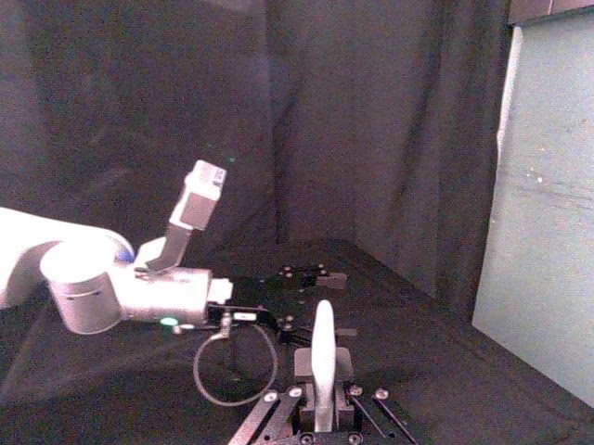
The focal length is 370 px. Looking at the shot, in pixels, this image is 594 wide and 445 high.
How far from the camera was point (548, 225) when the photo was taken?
72.8 centimetres

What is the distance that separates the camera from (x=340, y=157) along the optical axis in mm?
826

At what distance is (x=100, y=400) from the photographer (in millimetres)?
402

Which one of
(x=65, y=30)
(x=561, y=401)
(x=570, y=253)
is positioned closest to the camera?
(x=561, y=401)

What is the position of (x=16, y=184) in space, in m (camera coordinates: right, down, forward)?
(-0.539, -0.076, 0.696)

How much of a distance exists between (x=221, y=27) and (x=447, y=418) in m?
0.712

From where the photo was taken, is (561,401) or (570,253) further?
(570,253)

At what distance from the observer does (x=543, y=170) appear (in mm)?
725

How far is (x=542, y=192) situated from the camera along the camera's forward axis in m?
0.731

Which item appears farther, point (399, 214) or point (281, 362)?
point (399, 214)

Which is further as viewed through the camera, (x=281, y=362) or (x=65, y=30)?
(x=65, y=30)

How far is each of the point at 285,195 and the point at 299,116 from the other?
0.176m

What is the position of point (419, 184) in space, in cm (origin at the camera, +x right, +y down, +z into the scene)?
(28.8, -9.2, 85.3)

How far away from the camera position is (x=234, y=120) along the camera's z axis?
2.431 ft

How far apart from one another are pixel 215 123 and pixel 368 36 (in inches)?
14.06

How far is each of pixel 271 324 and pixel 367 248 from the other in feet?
1.875

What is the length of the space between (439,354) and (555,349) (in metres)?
0.430

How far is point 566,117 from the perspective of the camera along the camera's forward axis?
0.673 m

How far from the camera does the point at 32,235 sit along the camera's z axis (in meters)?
0.348

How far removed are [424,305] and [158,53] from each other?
2.143ft

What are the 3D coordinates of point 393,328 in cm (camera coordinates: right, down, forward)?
(14.5, 15.8, 54.4)

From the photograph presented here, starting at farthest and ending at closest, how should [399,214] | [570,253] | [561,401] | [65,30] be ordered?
[399,214]
[570,253]
[65,30]
[561,401]

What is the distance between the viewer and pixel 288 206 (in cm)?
84.5
